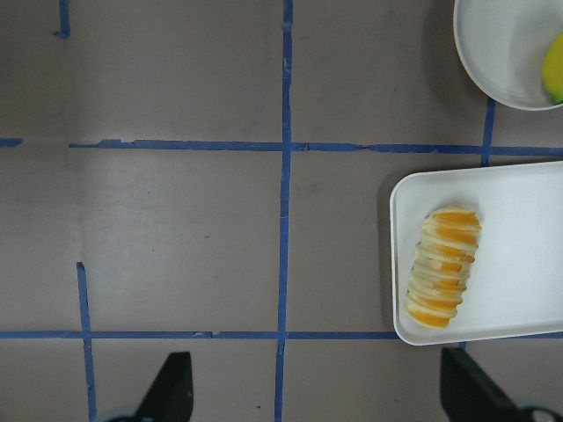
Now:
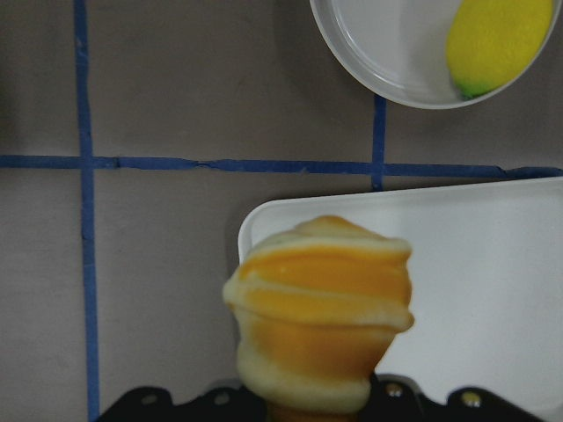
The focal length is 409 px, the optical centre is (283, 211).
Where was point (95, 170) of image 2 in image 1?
[292, 152]
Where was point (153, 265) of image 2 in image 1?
[328, 216]
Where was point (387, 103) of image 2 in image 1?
[496, 104]
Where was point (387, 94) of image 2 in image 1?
[501, 100]
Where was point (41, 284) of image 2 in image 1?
[253, 229]
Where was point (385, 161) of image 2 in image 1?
[492, 145]
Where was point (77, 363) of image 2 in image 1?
[274, 282]
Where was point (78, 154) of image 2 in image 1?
[281, 141]
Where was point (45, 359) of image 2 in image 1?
[253, 279]
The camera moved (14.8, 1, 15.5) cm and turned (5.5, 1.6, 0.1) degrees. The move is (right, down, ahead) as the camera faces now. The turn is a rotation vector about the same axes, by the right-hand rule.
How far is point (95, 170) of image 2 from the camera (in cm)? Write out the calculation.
Match in image 1: (292, 152)
Lens distortion: small
With the camera's turn undone = (292, 152) rotated by (-5.5, -1.6, -0.1) degrees = (280, 192)
Parallax in x = 280 - 95 = 185 px
Pixels from centre = 280 - 283 = -3 px
Depth = (focal length · move right - pixels from centre · move ahead) / parallax = (409 · 14.8 - (-3) · 15.5) / 185 = (6053.2 - (-46.5)) / 185 = 6099.7 / 185 = 33.0 cm
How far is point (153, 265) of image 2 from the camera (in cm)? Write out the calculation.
Match in image 1: (328, 216)
Lens distortion: small
With the camera's turn undone = (328, 216) rotated by (-5.5, -1.6, -0.1) degrees = (317, 255)
Parallax in x = 317 - 153 = 164 px
Pixels from centre = 317 - 283 = 34 px
Depth = (focal length · move right - pixels from centre · move ahead) / parallax = (409 · 14.8 - 34 · 15.5) / 164 = (6053.2 - 527) / 164 = 5526.2 / 164 = 33.7 cm
